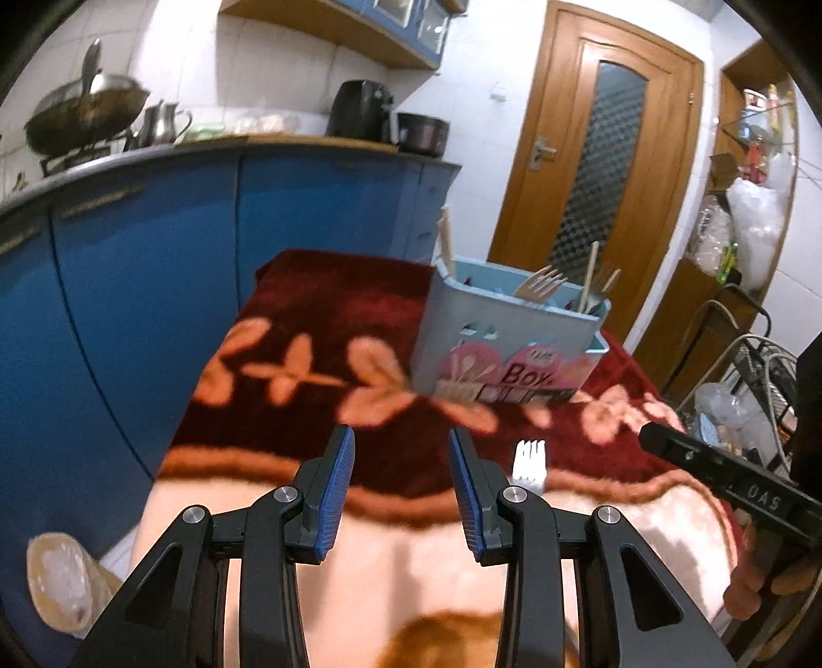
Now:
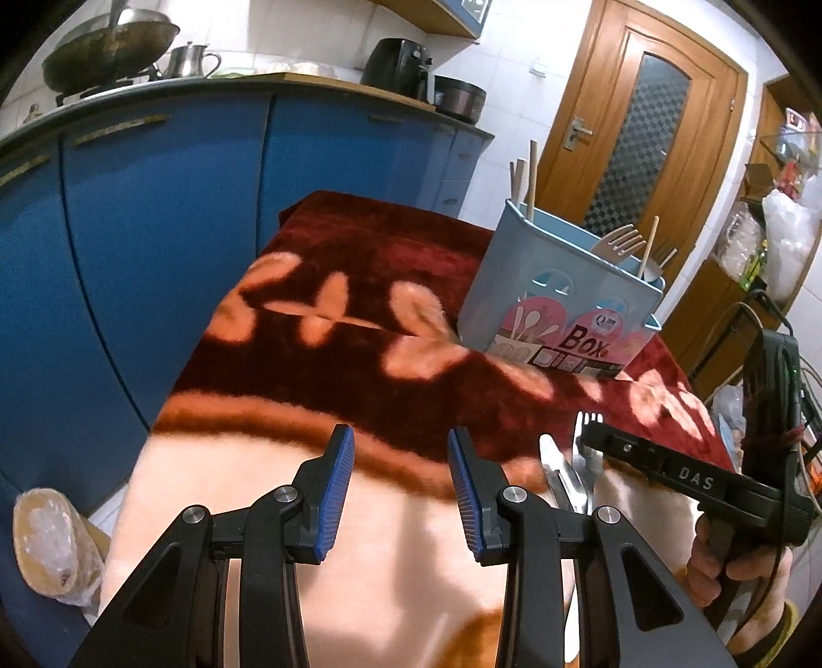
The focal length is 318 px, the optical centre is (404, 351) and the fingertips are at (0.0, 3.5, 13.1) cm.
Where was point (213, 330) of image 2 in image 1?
[199, 394]
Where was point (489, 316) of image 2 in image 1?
[431, 364]
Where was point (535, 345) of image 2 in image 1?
[477, 384]
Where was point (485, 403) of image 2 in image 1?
[429, 441]
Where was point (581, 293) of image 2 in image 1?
[510, 335]
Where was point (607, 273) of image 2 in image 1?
[533, 314]
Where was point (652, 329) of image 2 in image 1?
[596, 352]
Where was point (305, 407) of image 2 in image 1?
[275, 454]
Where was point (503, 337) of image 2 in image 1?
[445, 381]
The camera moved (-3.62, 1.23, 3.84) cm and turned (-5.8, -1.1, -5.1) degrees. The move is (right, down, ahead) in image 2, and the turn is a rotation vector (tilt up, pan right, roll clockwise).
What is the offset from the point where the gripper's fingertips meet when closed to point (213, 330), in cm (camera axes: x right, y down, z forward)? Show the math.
Match in image 1: (199, 394)
Lens distortion: too large to triangulate
Estimated depth ≈ 19.1 cm
Right of the camera ≈ -13.2 cm
Down from the camera ≈ -1.4 cm
Offset = (right, down, depth) − fingertips = (-13.2, -1.4, 19.1) − (0.0, 3.5, 13.1) = (-13.2, -4.9, 6.0) cm
Between the fingers? no
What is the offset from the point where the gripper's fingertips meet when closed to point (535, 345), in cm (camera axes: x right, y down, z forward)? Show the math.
Match in image 1: (477, 384)
Lens distortion: too large to triangulate
Estimated depth ≈ 23.9 cm
Right of the camera ≈ 10.5 cm
Down from the camera ≈ -0.5 cm
Offset = (right, down, depth) − fingertips = (10.5, -0.5, 23.9) − (0.0, 3.5, 13.1) = (10.5, -4.0, 10.8) cm
Between the fingers? no
